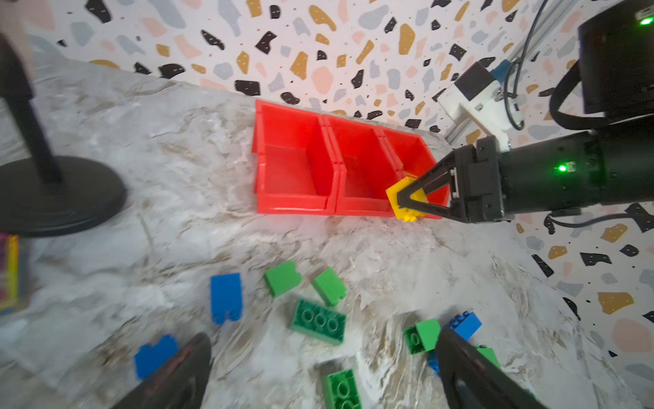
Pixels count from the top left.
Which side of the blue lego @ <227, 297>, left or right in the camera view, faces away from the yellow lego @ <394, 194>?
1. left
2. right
1
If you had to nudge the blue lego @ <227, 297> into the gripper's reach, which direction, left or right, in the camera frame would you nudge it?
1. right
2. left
1
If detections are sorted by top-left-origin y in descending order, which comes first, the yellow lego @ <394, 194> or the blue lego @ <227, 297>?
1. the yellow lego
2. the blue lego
2
